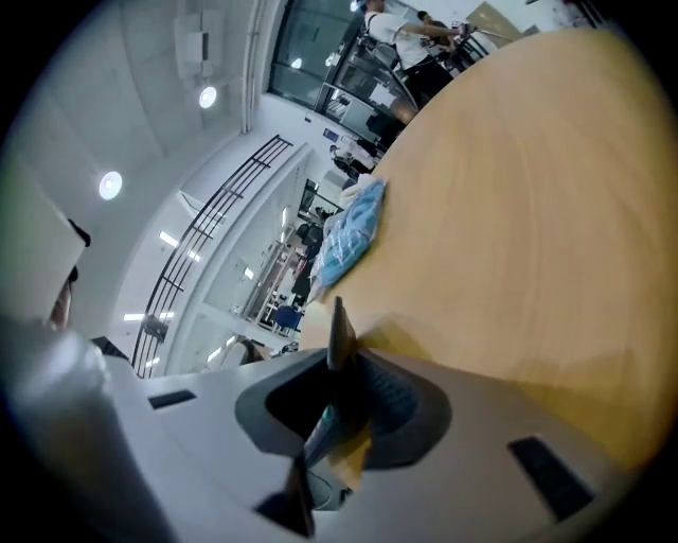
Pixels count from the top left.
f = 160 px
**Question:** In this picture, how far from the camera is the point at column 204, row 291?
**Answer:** 90.7 inches

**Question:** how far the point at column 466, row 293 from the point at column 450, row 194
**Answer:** 4.6 inches

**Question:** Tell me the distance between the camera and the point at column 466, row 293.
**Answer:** 3.6 inches

